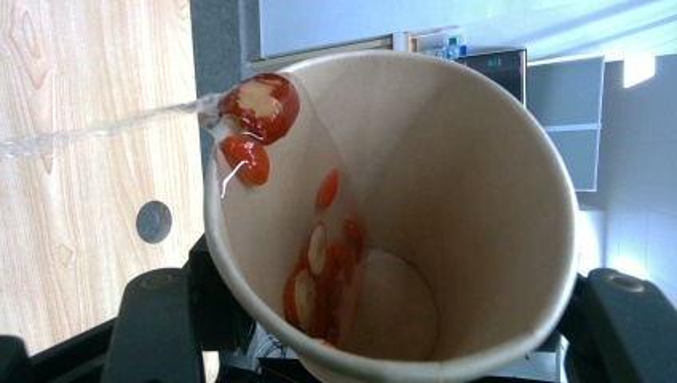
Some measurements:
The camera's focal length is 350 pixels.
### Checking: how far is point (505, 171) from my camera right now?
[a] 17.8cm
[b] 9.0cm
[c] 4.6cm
[b]

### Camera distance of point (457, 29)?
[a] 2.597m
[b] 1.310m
[b]

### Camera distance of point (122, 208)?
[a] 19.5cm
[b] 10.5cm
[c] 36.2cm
[c]

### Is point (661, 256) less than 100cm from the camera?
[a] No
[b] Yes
[a]

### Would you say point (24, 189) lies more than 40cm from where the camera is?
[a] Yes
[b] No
[b]

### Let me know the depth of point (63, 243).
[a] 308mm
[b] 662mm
[a]

